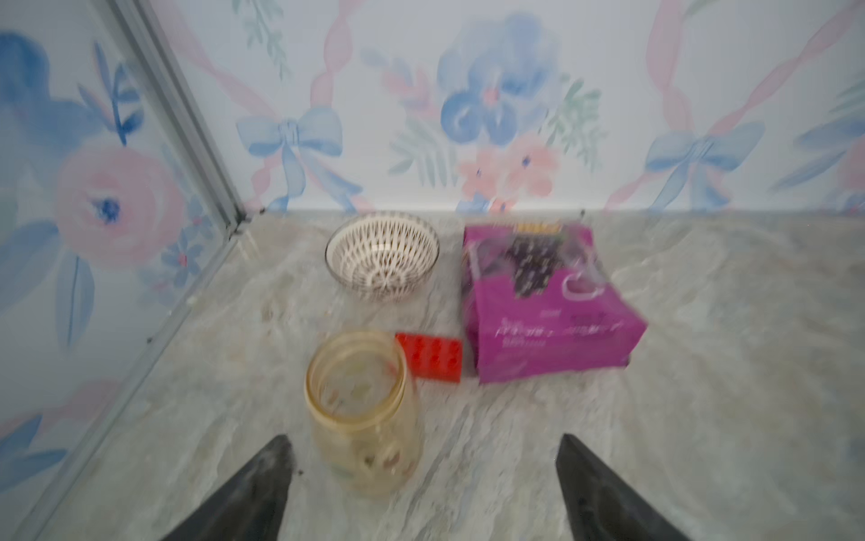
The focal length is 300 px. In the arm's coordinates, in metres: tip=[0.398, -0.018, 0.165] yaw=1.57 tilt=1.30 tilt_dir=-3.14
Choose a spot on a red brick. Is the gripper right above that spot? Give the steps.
Red brick: at (430, 359)
Spot straight below the gripper: (426, 540)
Error right in the image: about 0.003 m
Error up in the image: about 0.108 m
Image right, in the arm's axes = (cos(yaw), sin(yaw)) = (cos(1.57), sin(1.57)) = (0.001, 1.000)
Image up, in the arm's axes = (-sin(yaw), cos(yaw)) = (-1.000, 0.001)
Move = error right * image right + error up * image up = 0.003 * (0.001, 1.000) + 0.108 * (-1.000, 0.001) = (-0.108, 0.003) m
New position = tip + move = (0.398, -0.018) + (-0.108, 0.003) = (0.290, -0.015) m
Length of the move = sqrt((-0.108)^2 + 0.003^2) = 0.108 m
Lined up (within 0.02 m)? 0.108 >= 0.02, so no
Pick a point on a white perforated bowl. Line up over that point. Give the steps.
White perforated bowl: at (383, 254)
Spot straight below the gripper: (426, 540)
Error right in the image: about -0.049 m
Error up in the image: about 0.229 m
Image right, in the arm's axes = (cos(yaw), sin(yaw)) = (cos(1.57), sin(1.57)) = (0.001, 1.000)
Image up, in the arm's axes = (-sin(yaw), cos(yaw)) = (-1.000, 0.001)
Move = error right * image right + error up * image up = -0.049 * (0.001, 1.000) + 0.229 * (-1.000, 0.001) = (-0.229, -0.049) m
New position = tip + move = (0.398, -0.018) + (-0.229, -0.049) = (0.169, -0.067) m
Length of the move = sqrt((-0.229)^2 + (-0.049)^2) = 0.234 m
Lined up before moving (within 0.02 m)? 0.234 >= 0.02, so no
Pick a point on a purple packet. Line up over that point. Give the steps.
Purple packet: at (547, 304)
Spot straight below the gripper: (426, 540)
Error right in the image: about 0.094 m
Error up in the image: about 0.123 m
Image right, in the arm's axes = (cos(yaw), sin(yaw)) = (cos(1.57), sin(1.57)) = (0.001, 1.000)
Image up, in the arm's axes = (-sin(yaw), cos(yaw)) = (-1.000, 0.001)
Move = error right * image right + error up * image up = 0.094 * (0.001, 1.000) + 0.123 * (-1.000, 0.001) = (-0.123, 0.094) m
New position = tip + move = (0.398, -0.018) + (-0.123, 0.094) = (0.275, 0.076) m
Length of the move = sqrt((-0.123)^2 + 0.094^2) = 0.155 m
Lined up before moving (within 0.02 m)? 0.155 >= 0.02, so no
